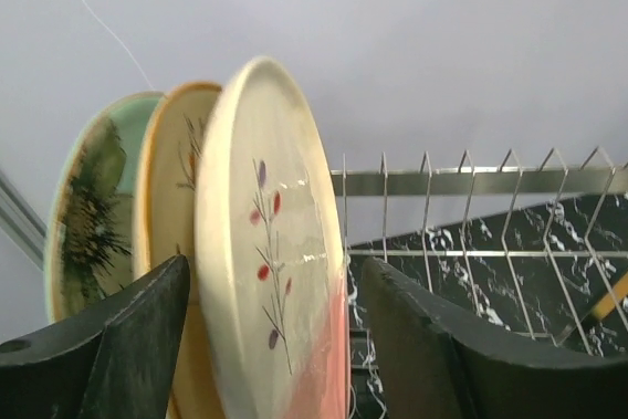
Is the dish rack at (x=598, y=177) neither left of the centre nor in the exact middle of the photo?
Yes
A crop window starts centred on the image; to move it farther from the dish rack at (x=598, y=177), should it slide right or left?
Left
